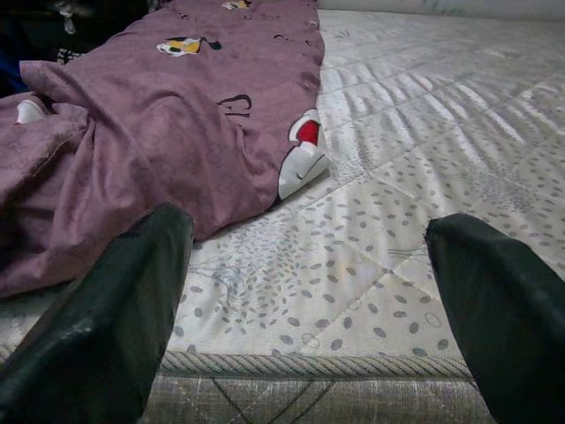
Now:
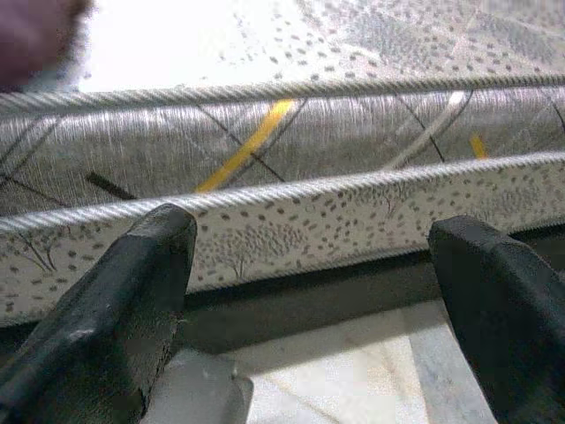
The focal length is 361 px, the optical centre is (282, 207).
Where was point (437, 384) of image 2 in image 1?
out of view
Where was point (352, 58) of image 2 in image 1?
out of view
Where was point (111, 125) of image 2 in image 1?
[383, 397]
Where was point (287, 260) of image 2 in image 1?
out of view
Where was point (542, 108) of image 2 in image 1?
out of view
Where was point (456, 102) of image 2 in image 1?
out of view
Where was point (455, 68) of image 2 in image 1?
out of view
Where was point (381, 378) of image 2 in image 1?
out of view
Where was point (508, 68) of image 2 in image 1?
out of view
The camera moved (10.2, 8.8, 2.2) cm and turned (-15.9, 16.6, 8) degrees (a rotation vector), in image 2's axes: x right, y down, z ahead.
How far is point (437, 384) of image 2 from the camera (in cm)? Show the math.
Match in image 1: out of view, so can't triangulate
Depth ≈ 55.9 cm
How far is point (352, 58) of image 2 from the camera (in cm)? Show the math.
Match in image 1: out of view, so can't triangulate
Depth ≈ 27.6 cm
